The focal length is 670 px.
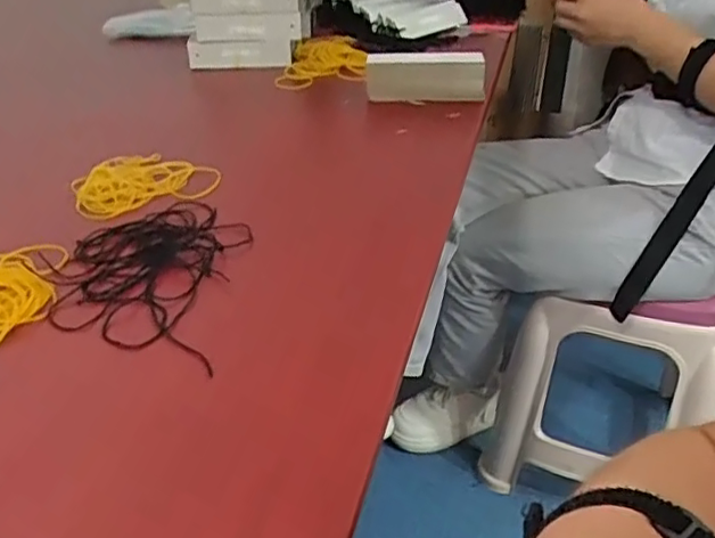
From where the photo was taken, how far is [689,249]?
0.928 meters

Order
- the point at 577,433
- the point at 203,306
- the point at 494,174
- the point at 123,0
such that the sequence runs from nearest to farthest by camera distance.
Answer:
the point at 203,306 < the point at 494,174 < the point at 123,0 < the point at 577,433

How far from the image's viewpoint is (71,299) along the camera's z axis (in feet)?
1.470

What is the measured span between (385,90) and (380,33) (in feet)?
0.770

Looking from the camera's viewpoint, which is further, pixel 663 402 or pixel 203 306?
pixel 663 402

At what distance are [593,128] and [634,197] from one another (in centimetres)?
20.1

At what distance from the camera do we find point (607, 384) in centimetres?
156.4

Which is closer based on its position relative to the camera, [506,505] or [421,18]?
[421,18]

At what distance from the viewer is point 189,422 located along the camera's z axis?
1.167ft

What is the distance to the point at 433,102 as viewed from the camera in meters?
0.764

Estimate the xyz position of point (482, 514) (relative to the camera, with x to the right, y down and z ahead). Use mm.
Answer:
(238, 468, 1273)

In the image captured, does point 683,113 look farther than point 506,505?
No

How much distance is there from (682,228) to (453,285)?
358 mm

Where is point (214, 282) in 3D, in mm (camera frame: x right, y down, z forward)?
(-99, 9, 464)

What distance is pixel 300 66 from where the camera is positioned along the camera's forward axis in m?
0.846

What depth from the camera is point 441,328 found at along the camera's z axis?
1208 millimetres

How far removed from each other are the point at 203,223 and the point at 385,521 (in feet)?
2.851

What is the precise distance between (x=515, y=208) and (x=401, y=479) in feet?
1.916

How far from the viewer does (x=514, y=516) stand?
49.34 inches

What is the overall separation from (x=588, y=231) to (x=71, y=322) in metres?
0.780

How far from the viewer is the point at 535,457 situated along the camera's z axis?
47.87 inches

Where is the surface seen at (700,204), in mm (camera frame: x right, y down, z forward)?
(459, -86, 891)

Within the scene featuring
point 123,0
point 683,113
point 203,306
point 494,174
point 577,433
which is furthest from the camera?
point 577,433
